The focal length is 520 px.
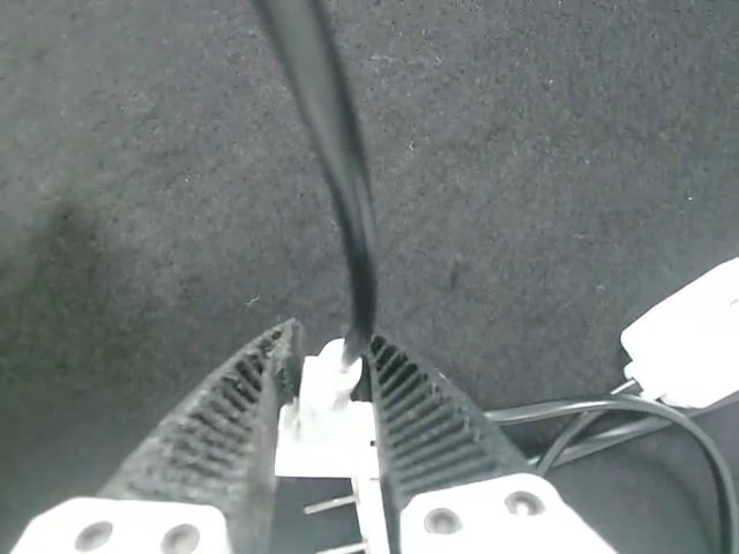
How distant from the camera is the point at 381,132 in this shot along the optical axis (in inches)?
7.07

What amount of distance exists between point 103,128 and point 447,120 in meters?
0.115

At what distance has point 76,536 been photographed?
0.070m

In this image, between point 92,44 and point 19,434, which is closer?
point 19,434

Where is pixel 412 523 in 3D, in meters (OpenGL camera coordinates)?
(0.007, -0.036, -0.075)

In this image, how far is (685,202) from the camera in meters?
0.182

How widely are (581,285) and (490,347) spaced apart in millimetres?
38

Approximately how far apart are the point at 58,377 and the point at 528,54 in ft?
0.618

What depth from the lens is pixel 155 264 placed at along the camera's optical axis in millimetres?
164

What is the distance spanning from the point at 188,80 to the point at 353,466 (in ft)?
0.445

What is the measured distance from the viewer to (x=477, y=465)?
0.086 meters

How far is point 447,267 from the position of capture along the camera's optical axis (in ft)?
0.559

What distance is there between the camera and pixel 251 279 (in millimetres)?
165

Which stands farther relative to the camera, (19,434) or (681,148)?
(681,148)

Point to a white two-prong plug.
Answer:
(327,425)

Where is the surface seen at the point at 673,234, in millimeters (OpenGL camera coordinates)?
(106, 12, -179)

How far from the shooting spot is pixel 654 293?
17.4 centimetres
